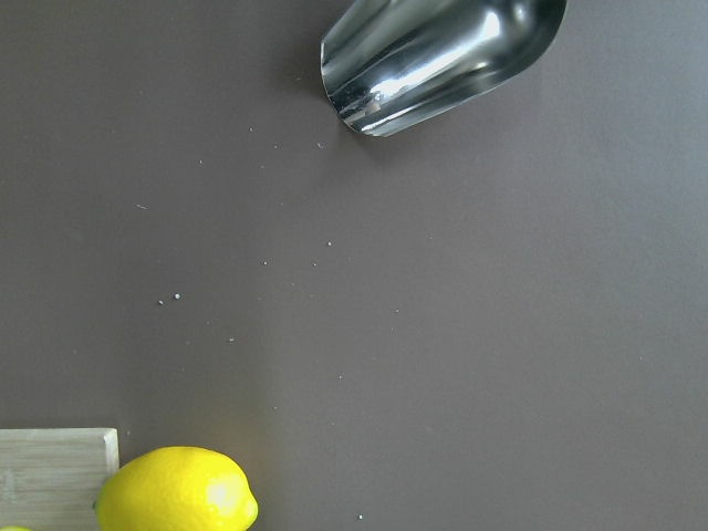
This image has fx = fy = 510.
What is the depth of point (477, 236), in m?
0.336
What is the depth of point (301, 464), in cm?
34.0
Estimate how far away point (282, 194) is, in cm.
33.1
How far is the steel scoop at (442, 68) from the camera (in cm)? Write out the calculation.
Actual size ≈ 12.2 cm
Edge pixels: (320, 68), (526, 68)
Size in the image = 526 - 320 = 206 px
Distance from the camera = focal length * actual size / size in the image = 510 * 12.2 / 206 = 30.2 cm
